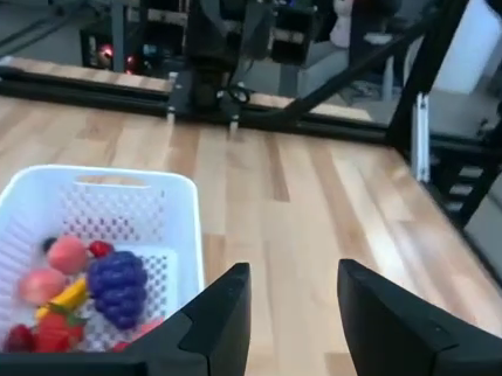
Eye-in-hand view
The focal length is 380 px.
**how far to strafe and how far to raise or lower to aim at the pink toy fruit near x=41, y=285
[mm] Use a full sentence.**
Pointing the fingers straight at the pink toy fruit near x=41, y=285 calls for a shift of 189 millimeters left and 107 millimeters down.

**How far to the side of the end effector does the produce near x=70, y=299 lie (mm)? Use a full sentence.**
The lateral offset of the produce near x=70, y=299 from the gripper fingertips is 162 millimeters left.

**how far is the basket near x=57, y=201 in front of gripper along the direction its pointing
[mm] Use a full sentence.**
Ignoring sideways offset, the basket near x=57, y=201 is ahead of the fingertips along the approach axis by 248 millimeters.

**Needed: the hand-frame displacement taking the fingertips to the red strawberry near x=21, y=340. [mm] Use a full sentence.**
The move that takes the tool tip to the red strawberry near x=21, y=340, in its own frame, is 184 millimeters left, 127 millimeters down and 129 millimeters forward.

**Relative to the gripper, how far over to the left or right is the basket near x=57, y=201 (mm)? Use a full sentence.**
To be in line with the basket near x=57, y=201, the fingertips should slide 204 millimeters left.

**How far past the fingertips, in the pointing direction, is the pink toy fruit near x=41, y=285 (mm)? Use a full sentence.**
The remaining forward travel before the fingers are even with the pink toy fruit near x=41, y=285 is 173 millimeters.

